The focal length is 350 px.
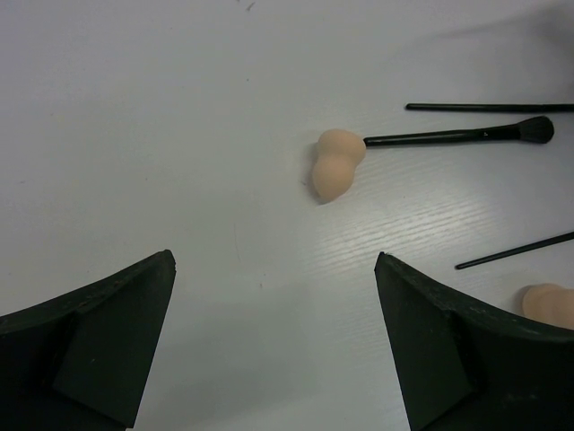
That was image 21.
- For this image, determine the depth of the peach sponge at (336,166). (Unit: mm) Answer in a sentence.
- The depth is 274 mm.
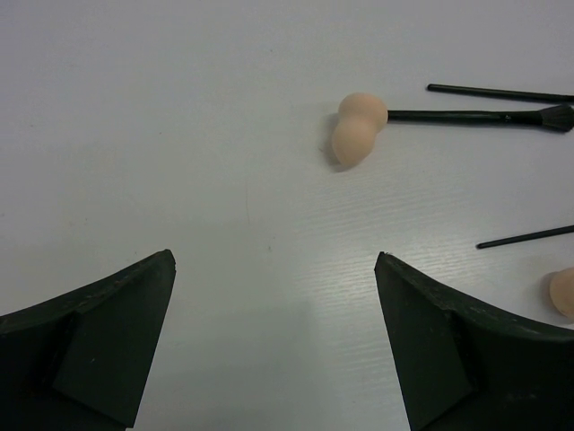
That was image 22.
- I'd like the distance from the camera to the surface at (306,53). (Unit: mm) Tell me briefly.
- Estimated at 322 mm.
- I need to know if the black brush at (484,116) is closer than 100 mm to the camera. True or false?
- false
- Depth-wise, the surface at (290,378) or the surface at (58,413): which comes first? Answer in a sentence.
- It's the surface at (58,413).
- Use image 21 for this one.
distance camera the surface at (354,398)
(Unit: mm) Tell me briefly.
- Around 275 mm.
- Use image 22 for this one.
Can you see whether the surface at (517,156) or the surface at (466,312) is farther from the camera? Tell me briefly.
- The surface at (517,156).
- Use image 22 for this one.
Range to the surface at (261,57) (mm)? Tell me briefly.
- 319 mm from the camera.
